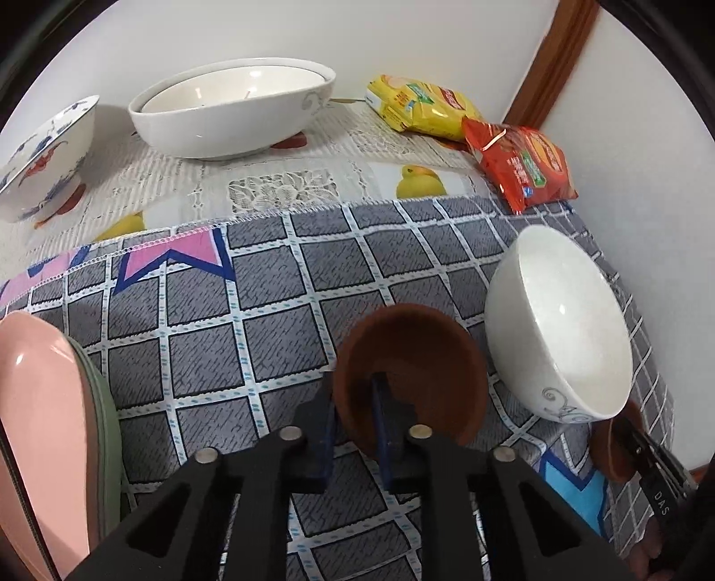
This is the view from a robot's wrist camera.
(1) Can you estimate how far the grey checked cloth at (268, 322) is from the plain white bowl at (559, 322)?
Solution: 18.9 cm
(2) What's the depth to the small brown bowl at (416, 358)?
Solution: 13.0 cm
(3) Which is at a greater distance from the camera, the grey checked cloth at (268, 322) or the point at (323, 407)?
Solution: The grey checked cloth at (268, 322)
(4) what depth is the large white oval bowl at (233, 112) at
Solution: 13.3 cm
